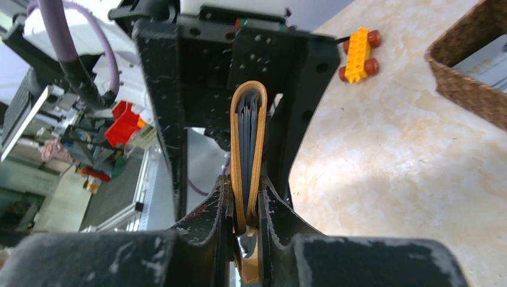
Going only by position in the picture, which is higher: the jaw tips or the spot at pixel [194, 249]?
The jaw tips are higher in the picture.
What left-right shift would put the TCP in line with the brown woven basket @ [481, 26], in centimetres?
It comes to 28.4 cm to the right.
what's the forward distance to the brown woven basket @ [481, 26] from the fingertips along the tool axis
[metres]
I'd say 0.232 m.
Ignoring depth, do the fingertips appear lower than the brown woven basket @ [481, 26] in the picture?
Yes.
